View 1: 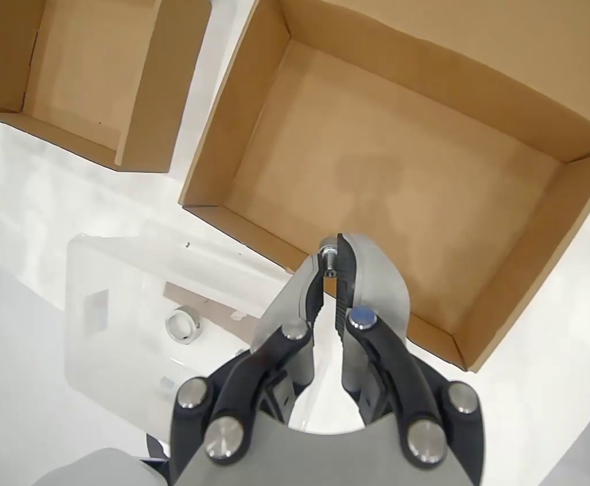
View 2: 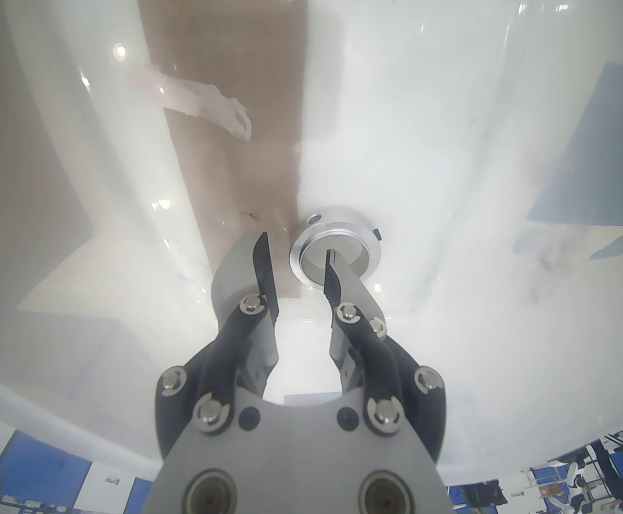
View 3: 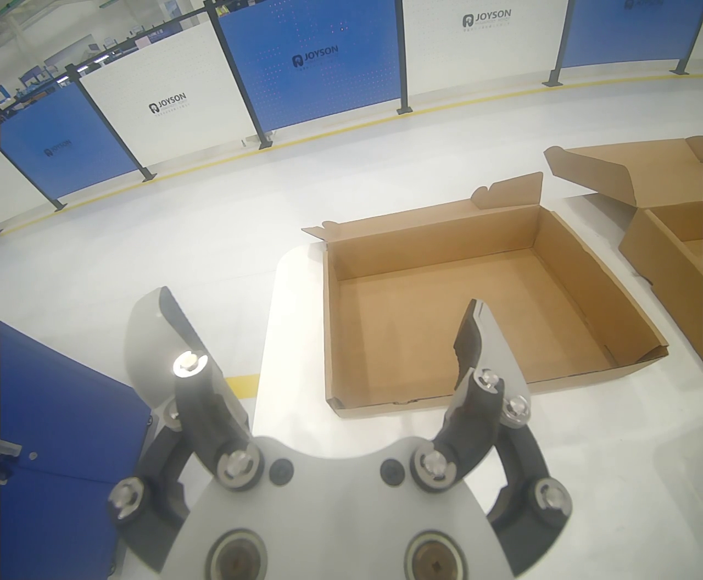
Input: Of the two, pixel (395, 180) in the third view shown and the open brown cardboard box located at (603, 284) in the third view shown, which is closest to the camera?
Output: the open brown cardboard box located at (603, 284) in the third view shown
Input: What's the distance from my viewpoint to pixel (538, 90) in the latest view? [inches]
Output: 93.2 inches
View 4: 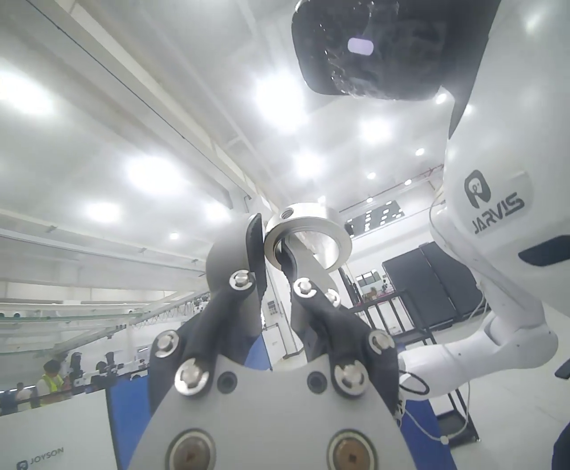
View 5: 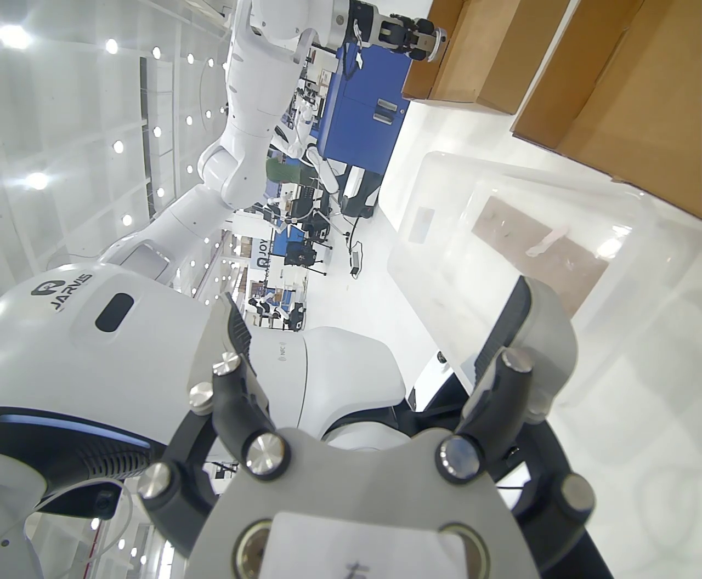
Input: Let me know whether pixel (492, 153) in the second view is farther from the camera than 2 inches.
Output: yes
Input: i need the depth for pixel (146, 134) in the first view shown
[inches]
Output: 12.6 inches
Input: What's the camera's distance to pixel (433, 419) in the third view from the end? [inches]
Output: 10.9 inches
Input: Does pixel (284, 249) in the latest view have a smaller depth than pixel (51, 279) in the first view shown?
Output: no
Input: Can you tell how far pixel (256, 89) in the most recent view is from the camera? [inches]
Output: 15.6 inches
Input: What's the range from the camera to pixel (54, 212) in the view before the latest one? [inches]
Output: 148.1 inches
